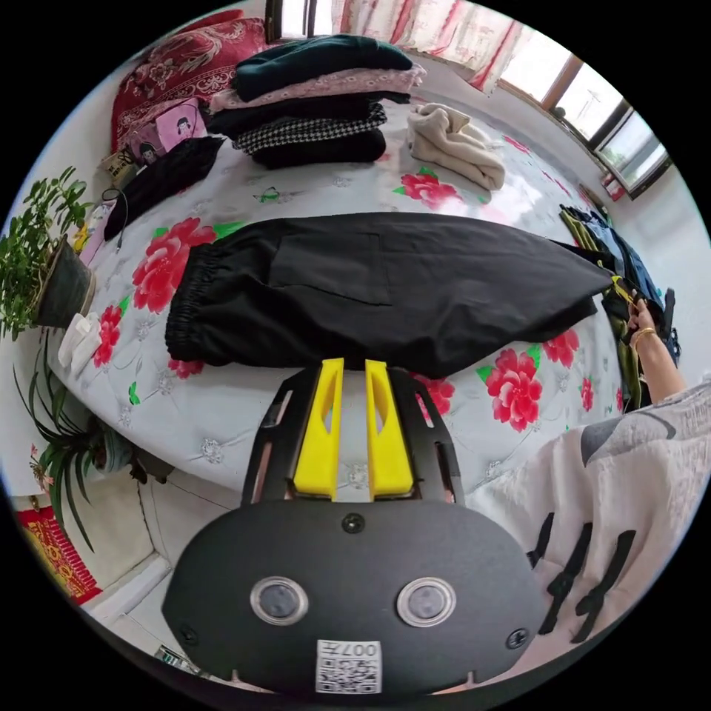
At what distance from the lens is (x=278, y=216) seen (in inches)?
13.51

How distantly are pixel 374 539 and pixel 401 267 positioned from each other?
0.369 metres

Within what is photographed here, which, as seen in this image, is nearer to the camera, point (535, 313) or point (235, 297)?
point (235, 297)

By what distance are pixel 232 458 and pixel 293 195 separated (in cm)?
51.9

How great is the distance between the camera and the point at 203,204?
335 mm

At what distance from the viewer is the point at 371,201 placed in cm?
37.5

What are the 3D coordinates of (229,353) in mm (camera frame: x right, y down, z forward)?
(-178, -11, 253)

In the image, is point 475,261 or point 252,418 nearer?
point 252,418

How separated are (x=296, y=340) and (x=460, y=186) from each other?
626 mm

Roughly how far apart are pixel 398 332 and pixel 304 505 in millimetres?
266

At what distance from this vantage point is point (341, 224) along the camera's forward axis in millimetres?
348

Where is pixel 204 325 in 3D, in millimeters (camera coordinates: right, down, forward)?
(-222, -51, 246)

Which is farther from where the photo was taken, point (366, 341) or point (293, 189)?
point (293, 189)

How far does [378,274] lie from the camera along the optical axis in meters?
0.328

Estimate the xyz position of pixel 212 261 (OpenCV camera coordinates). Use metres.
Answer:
(-0.241, -0.164, 0.267)

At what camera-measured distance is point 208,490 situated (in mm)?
253

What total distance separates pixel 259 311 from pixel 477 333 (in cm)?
33.5

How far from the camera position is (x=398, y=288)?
0.325 metres

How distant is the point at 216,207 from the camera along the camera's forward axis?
0.335 metres

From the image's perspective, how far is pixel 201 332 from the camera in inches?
9.64

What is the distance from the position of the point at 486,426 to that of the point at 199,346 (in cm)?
46.5
